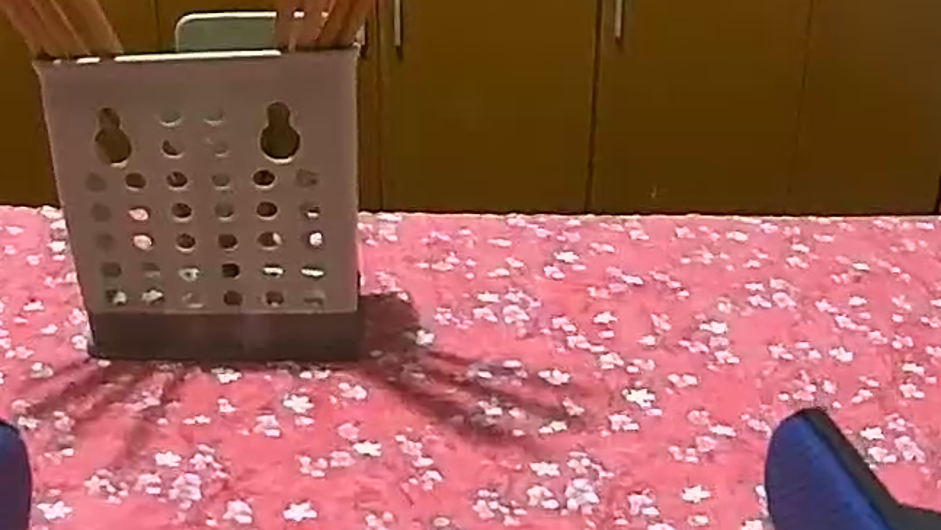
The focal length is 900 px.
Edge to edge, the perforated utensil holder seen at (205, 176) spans 13 cm.
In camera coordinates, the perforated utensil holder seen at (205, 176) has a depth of 36 cm.
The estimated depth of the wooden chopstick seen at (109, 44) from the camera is 35 cm.
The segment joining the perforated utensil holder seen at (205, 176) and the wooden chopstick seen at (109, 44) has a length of 7 cm.
